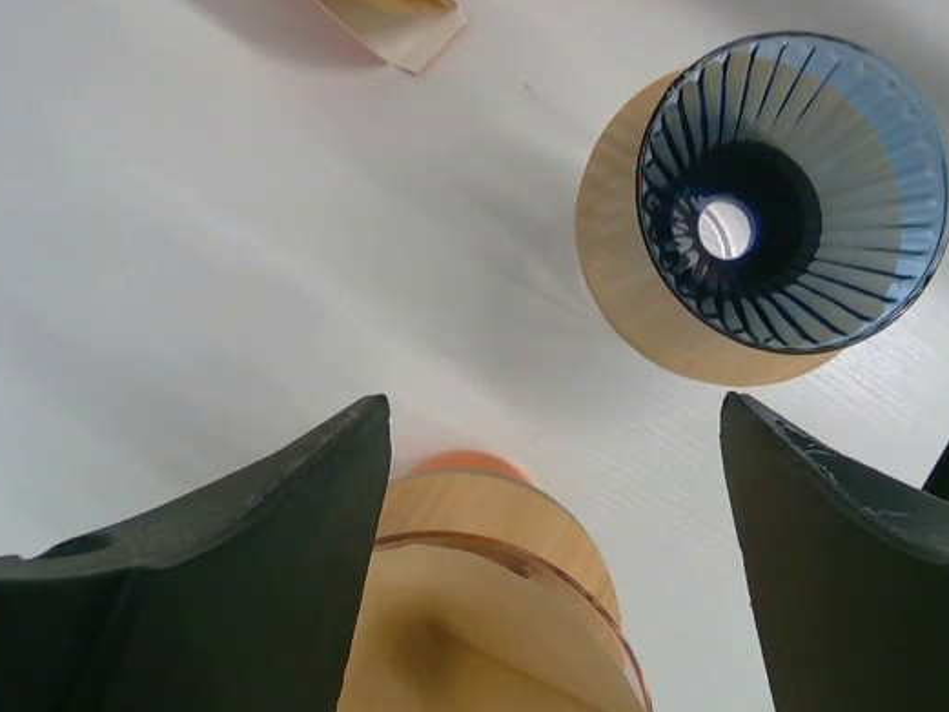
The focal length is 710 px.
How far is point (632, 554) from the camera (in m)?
0.397
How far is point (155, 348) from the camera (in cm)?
38.3
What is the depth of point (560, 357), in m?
0.398
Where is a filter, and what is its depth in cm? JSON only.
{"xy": [765, 201], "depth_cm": 27.5}
